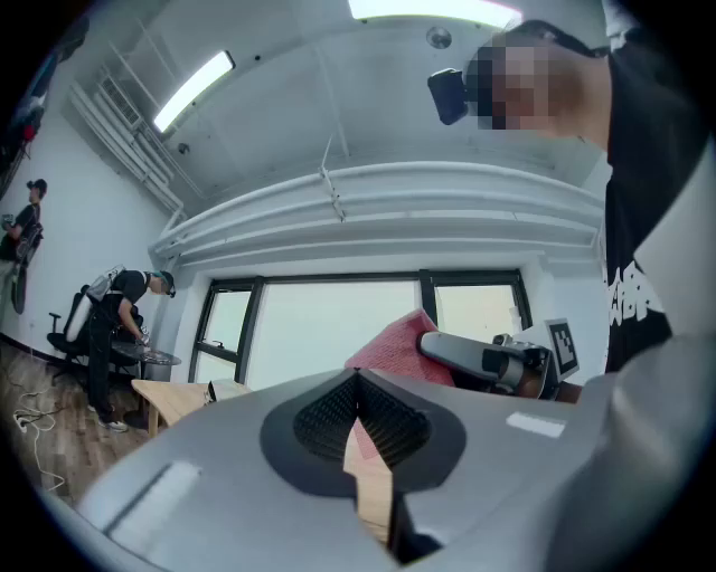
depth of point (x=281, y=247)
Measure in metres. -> 1.410 m
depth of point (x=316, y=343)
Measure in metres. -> 1.364 m
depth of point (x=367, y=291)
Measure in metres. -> 1.449 m
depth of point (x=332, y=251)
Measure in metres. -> 1.263 m
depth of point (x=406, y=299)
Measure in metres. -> 1.343 m
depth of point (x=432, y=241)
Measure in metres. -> 1.113 m
